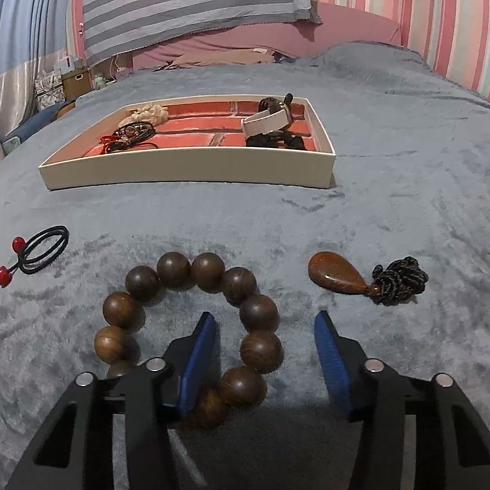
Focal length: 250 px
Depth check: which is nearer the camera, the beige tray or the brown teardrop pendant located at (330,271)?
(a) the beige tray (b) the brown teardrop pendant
b

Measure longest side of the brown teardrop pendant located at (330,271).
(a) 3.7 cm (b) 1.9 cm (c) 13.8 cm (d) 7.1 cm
a

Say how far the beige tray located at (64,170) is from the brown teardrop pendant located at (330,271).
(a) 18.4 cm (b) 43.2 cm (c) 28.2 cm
c

